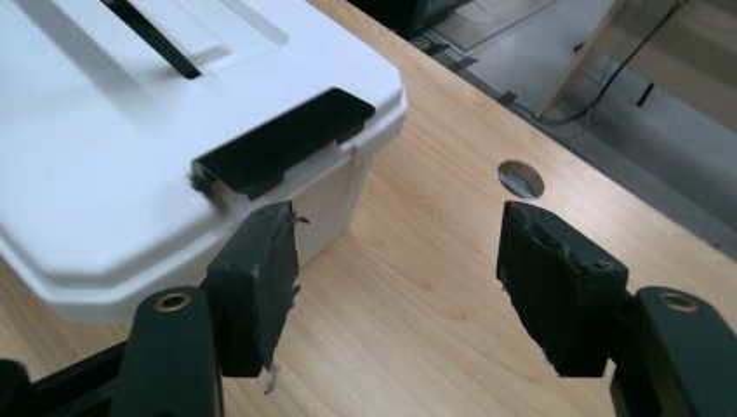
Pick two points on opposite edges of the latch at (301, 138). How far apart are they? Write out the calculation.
Physical size ~ 7.3 cm
Edges: (203, 190), (368, 104)
Apparent size = sqrt((368 - 203)**2 + (190 - 104)**2) = 186 px
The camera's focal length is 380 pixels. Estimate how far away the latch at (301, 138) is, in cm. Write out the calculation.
Depth = focal length * physical size / apparent size = 380 * 7.3 / 186 = 14.9 cm
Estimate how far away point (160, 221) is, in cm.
12.2
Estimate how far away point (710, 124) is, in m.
1.67
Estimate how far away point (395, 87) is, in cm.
18.9
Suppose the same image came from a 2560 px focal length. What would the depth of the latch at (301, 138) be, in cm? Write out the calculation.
Depth = focal length * physical size / apparent size = 2560 * 7.3 / 186 = 100.5 cm
